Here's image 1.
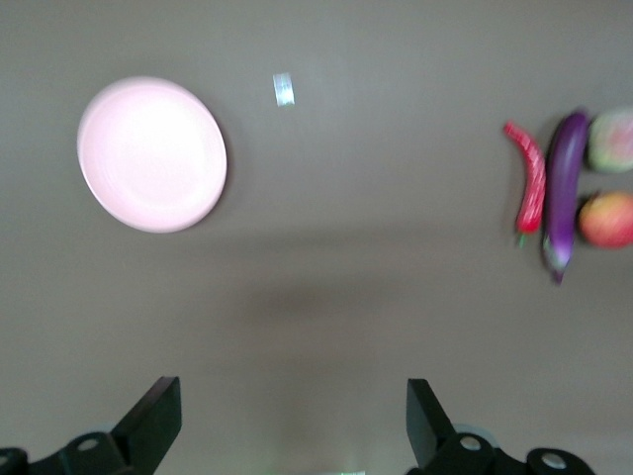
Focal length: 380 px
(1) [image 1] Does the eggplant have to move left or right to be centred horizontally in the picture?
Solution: Left
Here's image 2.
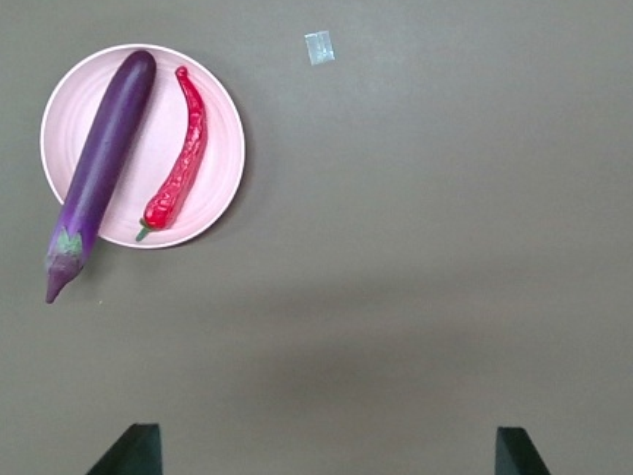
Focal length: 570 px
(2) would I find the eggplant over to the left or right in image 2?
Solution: Left
